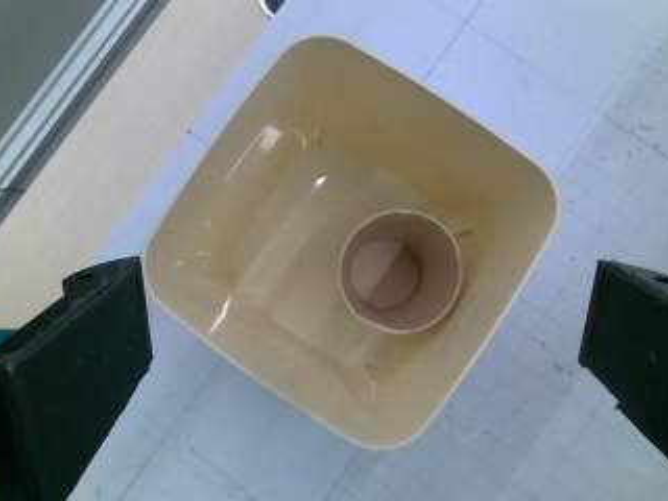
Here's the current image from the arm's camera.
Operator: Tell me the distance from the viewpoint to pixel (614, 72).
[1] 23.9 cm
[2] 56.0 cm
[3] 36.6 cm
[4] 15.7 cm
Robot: [3] 36.6 cm
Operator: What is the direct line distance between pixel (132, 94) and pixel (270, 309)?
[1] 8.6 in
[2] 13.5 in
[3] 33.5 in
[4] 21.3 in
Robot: [1] 8.6 in
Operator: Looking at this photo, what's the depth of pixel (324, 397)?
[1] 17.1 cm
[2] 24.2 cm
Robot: [2] 24.2 cm
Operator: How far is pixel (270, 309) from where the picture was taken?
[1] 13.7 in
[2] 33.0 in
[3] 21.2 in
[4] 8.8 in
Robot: [1] 13.7 in
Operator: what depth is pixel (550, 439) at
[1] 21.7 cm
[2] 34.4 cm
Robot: [2] 34.4 cm
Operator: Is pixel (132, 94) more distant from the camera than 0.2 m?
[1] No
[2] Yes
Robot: [2] Yes
